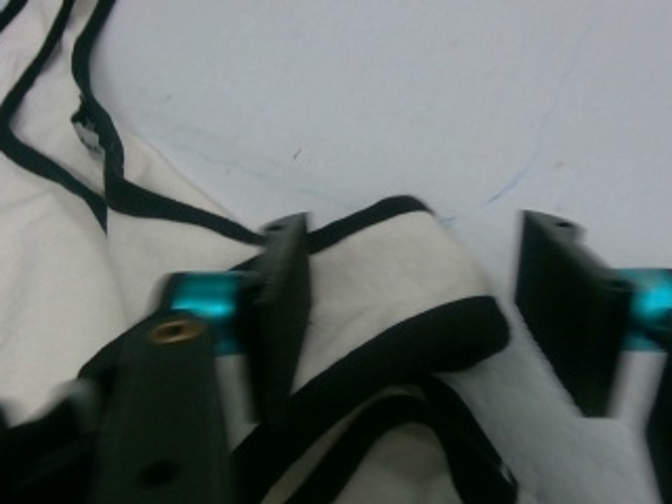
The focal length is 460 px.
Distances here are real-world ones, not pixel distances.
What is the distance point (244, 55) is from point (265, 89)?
2.8 cm

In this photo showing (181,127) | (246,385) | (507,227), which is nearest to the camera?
(246,385)

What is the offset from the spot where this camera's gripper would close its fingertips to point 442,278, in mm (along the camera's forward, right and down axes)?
(-13, 6, -1)

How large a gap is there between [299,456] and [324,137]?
0.108 metres

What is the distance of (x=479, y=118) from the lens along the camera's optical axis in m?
0.148

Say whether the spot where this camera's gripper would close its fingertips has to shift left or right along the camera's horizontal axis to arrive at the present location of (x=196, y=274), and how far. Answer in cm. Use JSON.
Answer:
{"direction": "left", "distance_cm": 4.2}

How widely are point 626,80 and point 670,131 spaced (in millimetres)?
24

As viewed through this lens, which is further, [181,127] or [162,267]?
[181,127]

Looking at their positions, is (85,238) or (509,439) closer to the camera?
(509,439)

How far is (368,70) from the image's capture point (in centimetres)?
17.5

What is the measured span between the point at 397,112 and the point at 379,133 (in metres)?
0.011

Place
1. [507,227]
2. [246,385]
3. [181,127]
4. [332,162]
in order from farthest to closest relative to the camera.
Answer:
[181,127], [332,162], [507,227], [246,385]

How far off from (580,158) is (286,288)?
100mm

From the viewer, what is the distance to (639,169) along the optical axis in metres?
0.123

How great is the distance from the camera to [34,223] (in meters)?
0.179

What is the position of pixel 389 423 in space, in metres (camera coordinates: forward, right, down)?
(0.092, 0.011, 0.035)

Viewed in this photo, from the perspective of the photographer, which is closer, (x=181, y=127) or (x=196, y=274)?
(x=196, y=274)

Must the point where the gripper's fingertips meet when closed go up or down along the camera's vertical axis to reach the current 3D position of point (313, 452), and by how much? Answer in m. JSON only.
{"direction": "down", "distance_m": 0.034}

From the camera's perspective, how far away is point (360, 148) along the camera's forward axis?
0.155 meters

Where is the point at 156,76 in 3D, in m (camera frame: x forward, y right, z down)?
(0.210, -0.080, -0.079)

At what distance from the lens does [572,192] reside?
0.412ft

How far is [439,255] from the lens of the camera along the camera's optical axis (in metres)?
0.103

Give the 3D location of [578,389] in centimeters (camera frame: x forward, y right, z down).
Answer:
(7.4, 4.1, 2.3)

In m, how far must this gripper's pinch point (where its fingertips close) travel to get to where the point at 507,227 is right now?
0.037

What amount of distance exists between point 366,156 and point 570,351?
0.096 metres

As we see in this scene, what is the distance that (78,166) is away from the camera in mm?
190

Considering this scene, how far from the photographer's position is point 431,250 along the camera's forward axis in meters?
0.104
